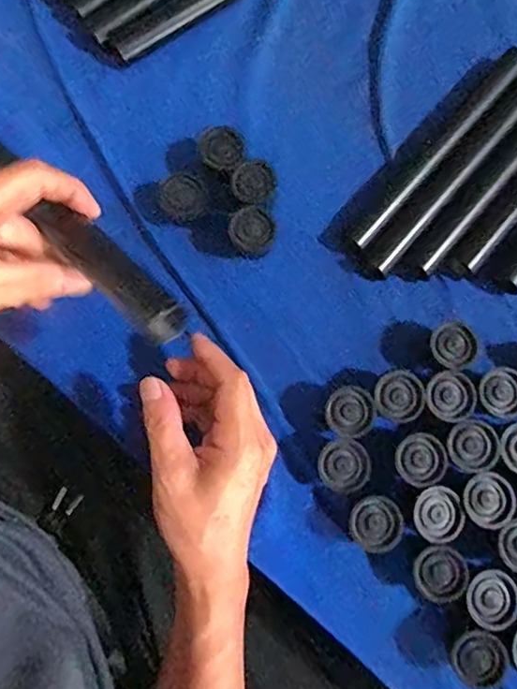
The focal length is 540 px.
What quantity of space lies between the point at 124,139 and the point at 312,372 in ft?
0.79

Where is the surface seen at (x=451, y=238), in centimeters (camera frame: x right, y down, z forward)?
(14.9, -8.2, 39.8)

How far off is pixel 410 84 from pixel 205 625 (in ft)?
1.41

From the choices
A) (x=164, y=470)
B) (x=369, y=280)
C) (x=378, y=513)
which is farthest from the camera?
(x=369, y=280)

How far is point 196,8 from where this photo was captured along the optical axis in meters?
0.43

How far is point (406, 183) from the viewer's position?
1.329ft

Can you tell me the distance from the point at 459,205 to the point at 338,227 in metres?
0.10

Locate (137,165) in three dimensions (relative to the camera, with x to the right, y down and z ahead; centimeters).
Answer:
(-9.7, -14.5, 42.7)

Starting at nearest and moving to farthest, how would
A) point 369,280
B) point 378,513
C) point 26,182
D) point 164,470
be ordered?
point 26,182 → point 164,470 → point 378,513 → point 369,280

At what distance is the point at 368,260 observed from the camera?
0.40 m

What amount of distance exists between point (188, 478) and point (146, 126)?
0.927ft

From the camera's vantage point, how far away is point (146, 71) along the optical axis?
436 mm

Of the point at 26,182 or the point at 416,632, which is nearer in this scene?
the point at 26,182

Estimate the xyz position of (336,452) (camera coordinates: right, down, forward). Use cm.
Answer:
(5.4, 7.3, 37.0)

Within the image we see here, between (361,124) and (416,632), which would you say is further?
(361,124)

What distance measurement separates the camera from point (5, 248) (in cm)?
30.5

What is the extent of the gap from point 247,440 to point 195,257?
165mm

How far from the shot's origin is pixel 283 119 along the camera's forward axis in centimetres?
43.2

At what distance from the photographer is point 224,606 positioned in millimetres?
339

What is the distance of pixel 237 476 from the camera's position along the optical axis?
327 millimetres

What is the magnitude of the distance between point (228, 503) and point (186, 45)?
0.36 metres

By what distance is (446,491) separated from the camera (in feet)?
1.18
